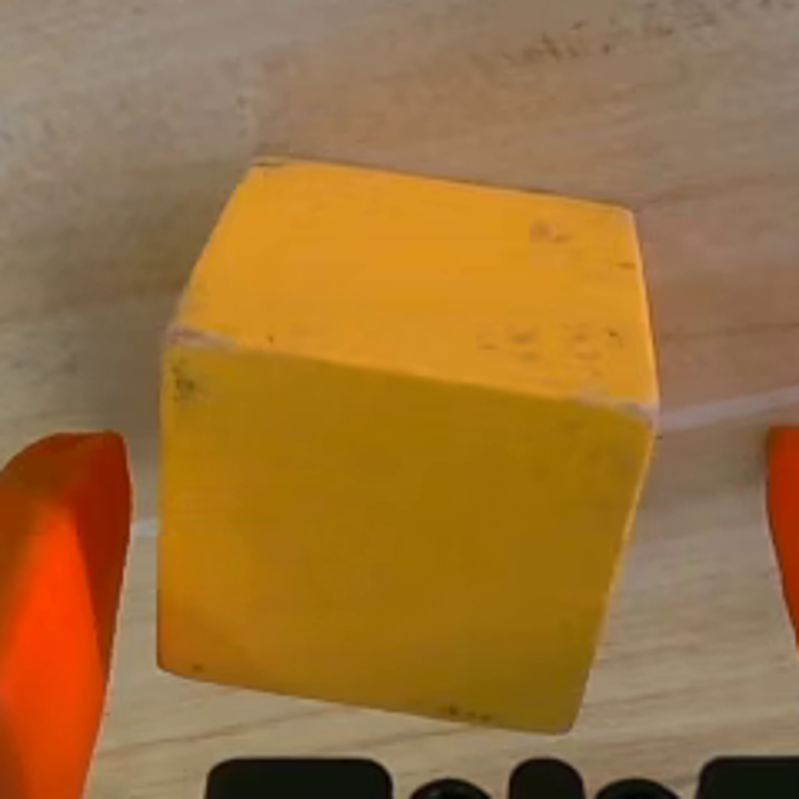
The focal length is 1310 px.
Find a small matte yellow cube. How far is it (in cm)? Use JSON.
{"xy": [407, 391], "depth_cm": 10.3}
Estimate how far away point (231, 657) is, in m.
0.122
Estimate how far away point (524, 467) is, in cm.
10.6
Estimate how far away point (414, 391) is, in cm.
10.3
